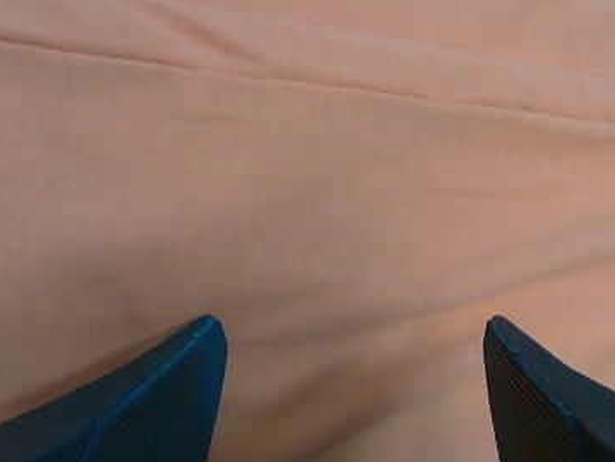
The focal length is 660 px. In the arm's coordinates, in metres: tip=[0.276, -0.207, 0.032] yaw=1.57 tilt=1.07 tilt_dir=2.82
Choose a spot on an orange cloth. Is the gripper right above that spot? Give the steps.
Orange cloth: at (352, 99)
Where the gripper would land: (315, 332)
Error right in the image ≈ 0.009 m
Error up in the image ≈ 0.061 m
Image right, in the arm's axes = (cos(yaw), sin(yaw)) = (cos(1.57), sin(1.57)) = (0.001, 1.000)
Image up, in the arm's axes = (-sin(yaw), cos(yaw)) = (-1.000, 0.001)
Move = error right × image right + error up × image up = 0.009 × (0.001, 1.000) + 0.061 × (-1.000, 0.001) = (-0.061, 0.009) m
Goal = tip + move = (0.276, -0.207) + (-0.061, 0.009) = (0.215, -0.198) m
Length of the move = √((-0.061)² + 0.009²) = 0.062 m
Lined up (within 0.02 m)? 0.062 ≥ 0.02, so no
